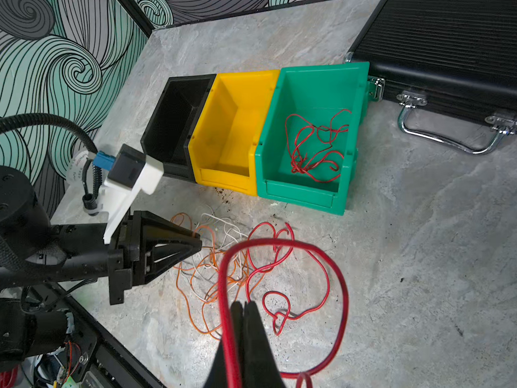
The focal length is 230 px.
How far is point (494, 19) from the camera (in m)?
0.256
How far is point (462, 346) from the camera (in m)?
0.223
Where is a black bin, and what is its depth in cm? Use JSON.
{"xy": [185, 93], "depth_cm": 47.7}
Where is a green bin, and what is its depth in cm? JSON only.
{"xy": [314, 92], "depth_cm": 34.8}
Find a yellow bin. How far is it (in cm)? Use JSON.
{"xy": [225, 138], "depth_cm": 43.6}
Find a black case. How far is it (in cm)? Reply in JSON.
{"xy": [457, 43], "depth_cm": 26.5}
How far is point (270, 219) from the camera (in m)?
0.350
